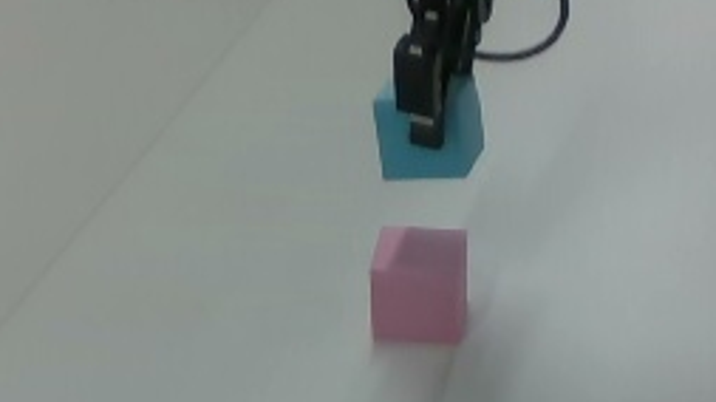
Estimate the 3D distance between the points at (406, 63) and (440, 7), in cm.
4.0
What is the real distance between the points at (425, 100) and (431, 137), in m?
0.043
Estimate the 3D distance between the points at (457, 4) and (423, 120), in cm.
8.5
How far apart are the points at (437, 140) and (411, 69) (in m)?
0.087
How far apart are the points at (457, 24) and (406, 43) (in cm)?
4.7
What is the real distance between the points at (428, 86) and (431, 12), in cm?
4.6
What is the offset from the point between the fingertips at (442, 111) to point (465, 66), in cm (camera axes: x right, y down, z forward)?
1.6, -3.1, 0.1
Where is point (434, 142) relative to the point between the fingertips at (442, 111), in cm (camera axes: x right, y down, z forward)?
-0.9, 2.5, -2.5
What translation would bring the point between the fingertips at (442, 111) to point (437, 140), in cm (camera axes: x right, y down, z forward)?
-0.7, 2.3, -2.8
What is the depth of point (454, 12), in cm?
108.8
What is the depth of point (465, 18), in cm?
109.5
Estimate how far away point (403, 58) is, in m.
1.075
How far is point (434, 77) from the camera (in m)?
1.083
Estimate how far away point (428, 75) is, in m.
1.078
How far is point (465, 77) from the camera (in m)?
1.192
